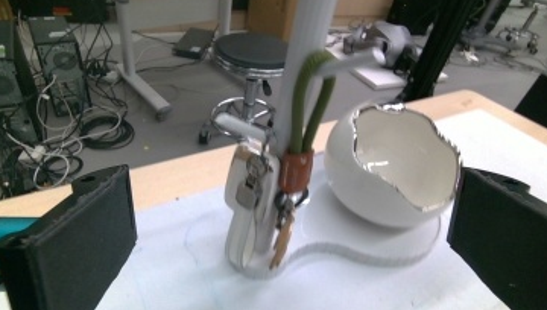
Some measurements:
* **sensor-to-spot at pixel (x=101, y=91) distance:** 5.3 feet
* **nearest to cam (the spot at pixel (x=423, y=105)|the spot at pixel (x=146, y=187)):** the spot at pixel (x=146, y=187)
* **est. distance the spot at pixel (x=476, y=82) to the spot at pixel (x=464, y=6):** 5.0 feet
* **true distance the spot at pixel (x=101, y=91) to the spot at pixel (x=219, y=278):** 5.3 feet
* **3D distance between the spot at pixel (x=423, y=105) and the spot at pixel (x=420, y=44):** 8.3 feet
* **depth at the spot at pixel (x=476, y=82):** 8.3 feet
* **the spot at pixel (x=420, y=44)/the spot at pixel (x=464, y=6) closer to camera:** the spot at pixel (x=464, y=6)
